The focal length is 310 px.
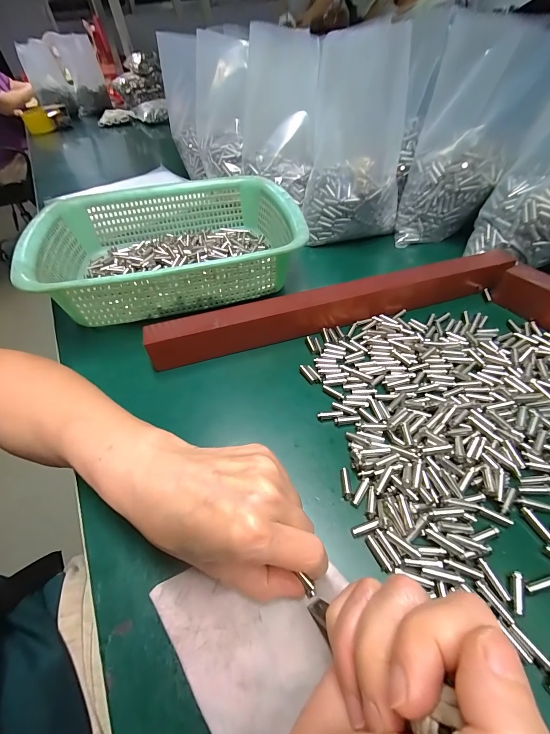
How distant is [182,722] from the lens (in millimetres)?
148

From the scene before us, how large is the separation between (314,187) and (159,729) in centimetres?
51.2

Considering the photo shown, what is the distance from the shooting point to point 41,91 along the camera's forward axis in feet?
3.707

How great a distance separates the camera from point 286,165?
18.25 inches

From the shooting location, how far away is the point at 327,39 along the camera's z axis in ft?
1.148

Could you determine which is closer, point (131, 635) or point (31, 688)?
point (131, 635)

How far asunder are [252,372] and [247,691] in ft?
0.705

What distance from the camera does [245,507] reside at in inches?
5.69

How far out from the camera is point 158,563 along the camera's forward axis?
19.2cm

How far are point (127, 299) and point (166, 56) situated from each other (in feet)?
1.820

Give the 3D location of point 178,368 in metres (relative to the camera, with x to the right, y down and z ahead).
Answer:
(-0.095, 0.001, 0.304)

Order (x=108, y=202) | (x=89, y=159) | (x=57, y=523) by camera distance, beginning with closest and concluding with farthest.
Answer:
(x=108, y=202) < (x=57, y=523) < (x=89, y=159)

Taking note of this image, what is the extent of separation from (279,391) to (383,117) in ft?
1.227

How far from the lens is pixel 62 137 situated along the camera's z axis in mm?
1072

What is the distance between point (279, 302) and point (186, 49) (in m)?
0.537

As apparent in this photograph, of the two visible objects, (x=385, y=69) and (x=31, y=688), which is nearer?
(x=31, y=688)

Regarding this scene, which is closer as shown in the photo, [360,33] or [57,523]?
[360,33]

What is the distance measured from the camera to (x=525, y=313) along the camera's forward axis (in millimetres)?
329

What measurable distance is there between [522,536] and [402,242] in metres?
0.383

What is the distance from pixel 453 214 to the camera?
1.356 feet

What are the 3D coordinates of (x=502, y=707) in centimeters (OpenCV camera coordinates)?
(5.4, 8.0, 7.3)

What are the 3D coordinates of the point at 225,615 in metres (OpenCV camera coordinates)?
(-0.027, 0.138, 0.172)

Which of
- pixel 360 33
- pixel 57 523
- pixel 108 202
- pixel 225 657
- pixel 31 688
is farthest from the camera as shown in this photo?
pixel 57 523
